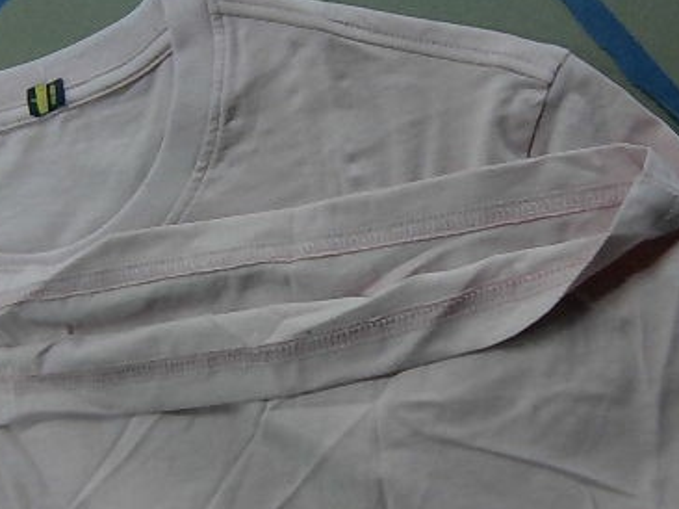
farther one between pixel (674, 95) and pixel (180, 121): pixel (180, 121)
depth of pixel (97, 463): 13.2 in
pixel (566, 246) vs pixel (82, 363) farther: pixel (82, 363)
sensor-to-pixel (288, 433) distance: 12.3 in
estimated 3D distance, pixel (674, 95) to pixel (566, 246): 2.3 in
